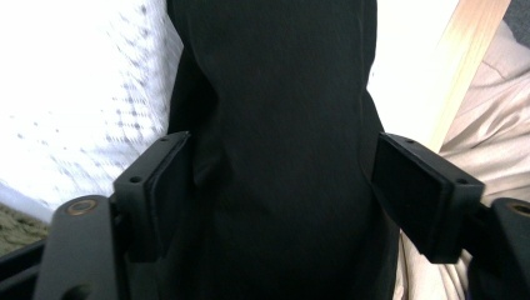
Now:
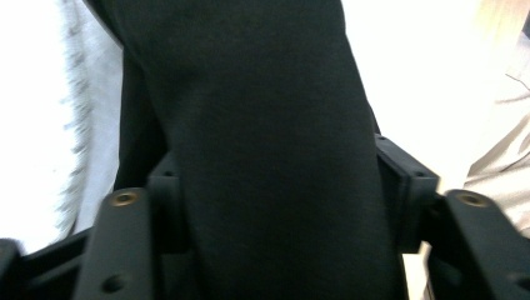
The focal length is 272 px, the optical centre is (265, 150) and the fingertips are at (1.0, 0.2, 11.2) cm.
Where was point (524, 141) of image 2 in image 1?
[493, 123]
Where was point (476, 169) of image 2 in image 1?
[451, 146]
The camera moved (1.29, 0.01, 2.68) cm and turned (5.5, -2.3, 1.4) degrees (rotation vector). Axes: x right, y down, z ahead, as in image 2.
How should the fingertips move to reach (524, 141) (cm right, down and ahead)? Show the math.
Same point in image 1: (493, 123)
Lens distortion: small
Without the rotation = (493, 123) rotated by (-5.5, 2.3, -1.4) degrees = (510, 143)
Shift in x = 510 − 524 = -14 px
Pixels from centre = 510 − 265 = 245 px
Depth = (focal length × move right − pixels from centre × move ahead) ÷ shift = (272 × 1.29 − 245 × 2.68) ÷ (-14) = (350.88 − 656.6) ÷ (-14) = -305.72 ÷ (-14) = 21.8 cm
Right of the camera ≈ 21.0 cm
Down from the camera ≈ -0.7 cm
Offset = (right, down, depth) − fingertips = (21.0, -0.7, 21.8) − (1.0, 0.2, 11.2) = (20.0, -0.9, 10.6) cm
Between the fingers? no
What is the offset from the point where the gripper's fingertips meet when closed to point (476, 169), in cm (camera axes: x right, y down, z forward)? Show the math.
Same point in image 1: (451, 146)
Lens distortion: small
Without the rotation = (451, 146) rotated by (-5.5, 2.3, -1.4) degrees = (468, 168)
Shift in x = 468 − 476 = -8 px, too small to triangulate
Estimated depth ≈ 22.2 cm
Right of the camera ≈ 17.5 cm
Down from the camera ≈ 1.6 cm
Offset = (right, down, depth) − fingertips = (17.5, 1.6, 22.2) − (1.0, 0.2, 11.2) = (16.5, 1.4, 11.0) cm
Between the fingers? no
